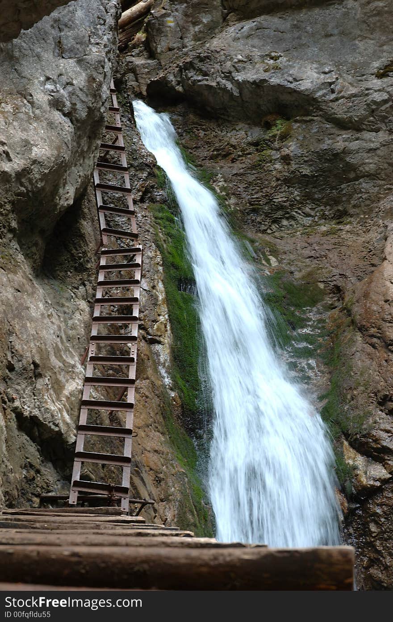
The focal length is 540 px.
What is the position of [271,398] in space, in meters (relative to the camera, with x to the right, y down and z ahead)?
(1.35, 1.59, 9.79)

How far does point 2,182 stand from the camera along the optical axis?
659 cm

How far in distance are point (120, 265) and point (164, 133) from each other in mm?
8360

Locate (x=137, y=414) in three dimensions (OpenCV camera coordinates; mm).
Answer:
(-893, 1556, 8164)

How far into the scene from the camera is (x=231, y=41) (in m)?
16.1

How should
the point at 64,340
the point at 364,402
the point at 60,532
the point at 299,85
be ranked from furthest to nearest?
the point at 299,85, the point at 364,402, the point at 64,340, the point at 60,532

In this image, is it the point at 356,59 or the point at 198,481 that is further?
the point at 356,59

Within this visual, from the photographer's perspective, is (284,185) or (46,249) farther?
(284,185)

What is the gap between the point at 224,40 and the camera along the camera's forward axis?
16219 millimetres

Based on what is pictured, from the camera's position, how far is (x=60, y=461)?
6414 millimetres

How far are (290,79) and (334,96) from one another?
1328mm

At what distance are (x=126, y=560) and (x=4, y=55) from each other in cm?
755

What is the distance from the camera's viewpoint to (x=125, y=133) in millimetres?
13398

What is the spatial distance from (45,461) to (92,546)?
437cm

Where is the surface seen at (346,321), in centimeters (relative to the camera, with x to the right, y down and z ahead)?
(306, 22, 1105)

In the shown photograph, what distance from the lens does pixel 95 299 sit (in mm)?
8023

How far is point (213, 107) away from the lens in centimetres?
1590

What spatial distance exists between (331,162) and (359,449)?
26.2 feet

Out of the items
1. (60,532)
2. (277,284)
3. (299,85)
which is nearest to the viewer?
(60,532)

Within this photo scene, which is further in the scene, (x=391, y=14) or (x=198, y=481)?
(x=391, y=14)

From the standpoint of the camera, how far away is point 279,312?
38.5 feet

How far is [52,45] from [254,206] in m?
7.17

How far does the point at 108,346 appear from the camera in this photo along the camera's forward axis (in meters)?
8.89
